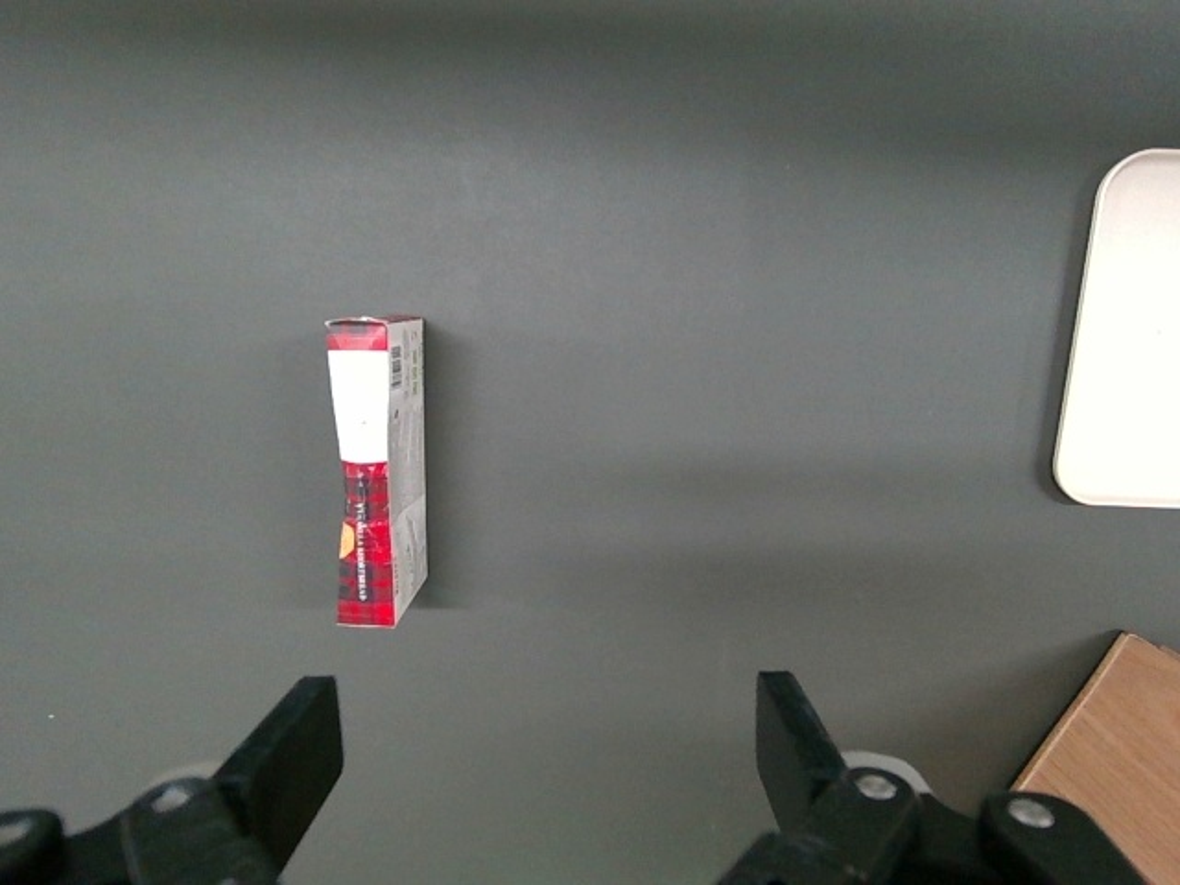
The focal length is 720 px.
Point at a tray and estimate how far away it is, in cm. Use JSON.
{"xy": [1125, 330], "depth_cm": 53.0}
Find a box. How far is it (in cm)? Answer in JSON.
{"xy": [377, 471], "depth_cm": 45.3}
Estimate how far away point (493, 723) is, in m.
0.590
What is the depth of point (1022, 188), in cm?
51.1
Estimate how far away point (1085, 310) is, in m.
0.526
